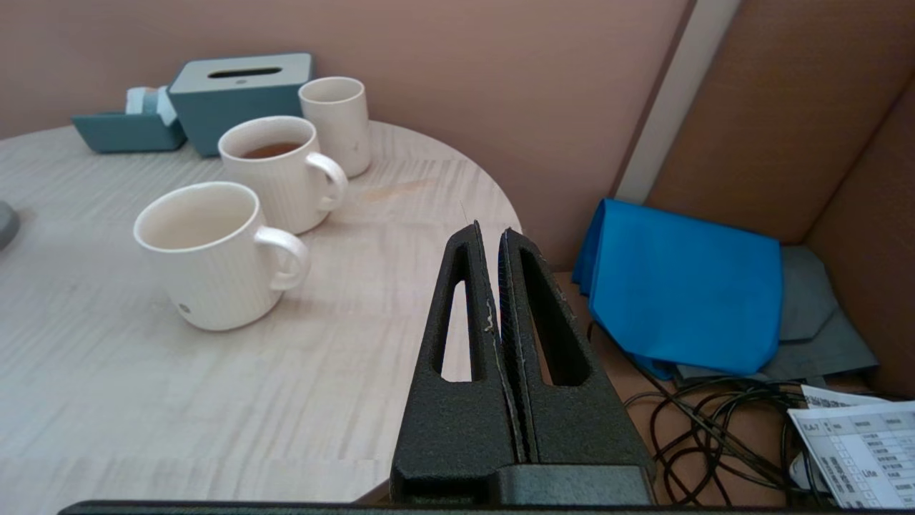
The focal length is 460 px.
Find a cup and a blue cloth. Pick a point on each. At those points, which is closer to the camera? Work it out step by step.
Cup: at (201, 219), depth: about 40.8 cm
Blue cloth: at (678, 276), depth: about 71.8 cm
Compare the depths: 40.8 < 71.8
Closer to the camera: cup
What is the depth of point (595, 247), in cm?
78.4
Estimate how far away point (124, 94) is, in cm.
70.3
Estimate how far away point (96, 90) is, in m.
0.696
